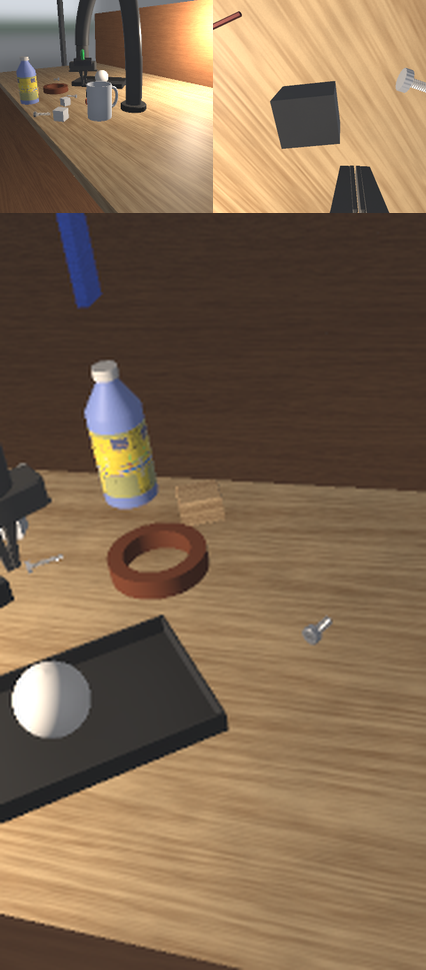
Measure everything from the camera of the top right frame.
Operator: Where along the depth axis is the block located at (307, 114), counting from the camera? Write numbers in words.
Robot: twelve centimetres
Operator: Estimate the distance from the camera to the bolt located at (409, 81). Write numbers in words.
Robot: twelve centimetres
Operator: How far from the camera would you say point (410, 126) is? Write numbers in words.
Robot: fifteen centimetres
